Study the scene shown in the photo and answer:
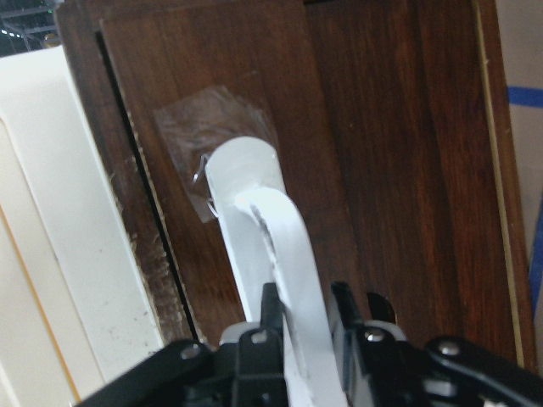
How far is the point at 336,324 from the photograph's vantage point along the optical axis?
0.134m

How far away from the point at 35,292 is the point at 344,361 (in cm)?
12.4

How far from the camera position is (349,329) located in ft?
0.388

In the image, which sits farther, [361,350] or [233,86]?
[233,86]

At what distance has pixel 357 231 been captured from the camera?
0.197 m

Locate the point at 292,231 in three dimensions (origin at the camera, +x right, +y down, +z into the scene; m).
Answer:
(0.005, 0.011, 0.146)

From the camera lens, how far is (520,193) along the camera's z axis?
0.224m

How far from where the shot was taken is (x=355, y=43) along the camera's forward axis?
18.4 centimetres

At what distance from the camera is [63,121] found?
0.501 feet

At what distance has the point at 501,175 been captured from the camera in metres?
0.220

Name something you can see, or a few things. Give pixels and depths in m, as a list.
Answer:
- white handle (254, 195): 0.159 m

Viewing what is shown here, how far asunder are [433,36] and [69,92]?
6.59 inches

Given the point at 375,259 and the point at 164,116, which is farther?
the point at 375,259

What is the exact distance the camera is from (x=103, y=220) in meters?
0.162

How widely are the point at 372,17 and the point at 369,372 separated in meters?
0.159

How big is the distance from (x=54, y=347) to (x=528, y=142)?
0.814ft

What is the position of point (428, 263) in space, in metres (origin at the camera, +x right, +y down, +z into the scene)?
(0.080, 0.033, 0.213)

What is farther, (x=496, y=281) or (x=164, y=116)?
(x=496, y=281)
